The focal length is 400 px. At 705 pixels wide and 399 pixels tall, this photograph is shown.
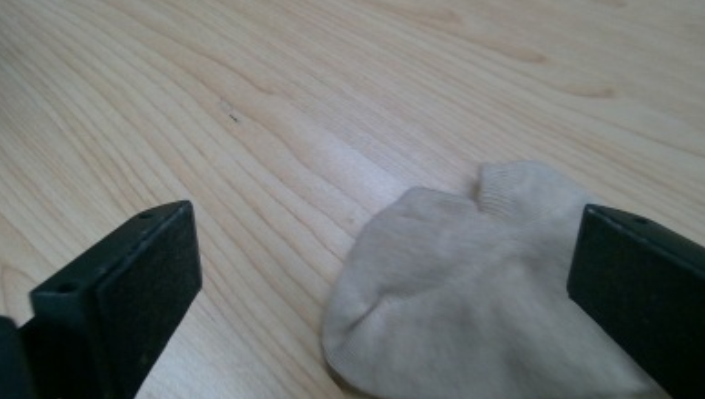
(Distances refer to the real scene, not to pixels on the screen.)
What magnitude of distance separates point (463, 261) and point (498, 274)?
1.2 cm

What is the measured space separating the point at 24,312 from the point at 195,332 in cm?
6.6

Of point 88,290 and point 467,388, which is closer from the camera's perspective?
point 88,290

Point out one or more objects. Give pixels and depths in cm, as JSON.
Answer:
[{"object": "beige sock", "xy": [474, 296], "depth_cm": 12.9}]

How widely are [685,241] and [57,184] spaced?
21.3 centimetres

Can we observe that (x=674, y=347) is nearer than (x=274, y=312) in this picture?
Yes

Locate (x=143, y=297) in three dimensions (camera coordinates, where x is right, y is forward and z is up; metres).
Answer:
(-0.038, 0.071, -0.018)

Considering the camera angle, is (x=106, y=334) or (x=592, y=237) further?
(x=592, y=237)

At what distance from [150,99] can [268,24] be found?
7.2cm

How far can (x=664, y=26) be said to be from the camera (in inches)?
7.61

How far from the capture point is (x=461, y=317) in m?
0.13

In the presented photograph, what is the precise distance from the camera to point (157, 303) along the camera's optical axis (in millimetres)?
76

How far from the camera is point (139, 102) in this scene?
0.621 ft

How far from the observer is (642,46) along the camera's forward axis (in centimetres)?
18.8

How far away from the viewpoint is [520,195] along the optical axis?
0.15m

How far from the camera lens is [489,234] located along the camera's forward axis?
0.14m

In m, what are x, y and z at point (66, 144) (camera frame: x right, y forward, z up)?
(-0.131, 0.180, 0.025)

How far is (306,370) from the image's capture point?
129 millimetres
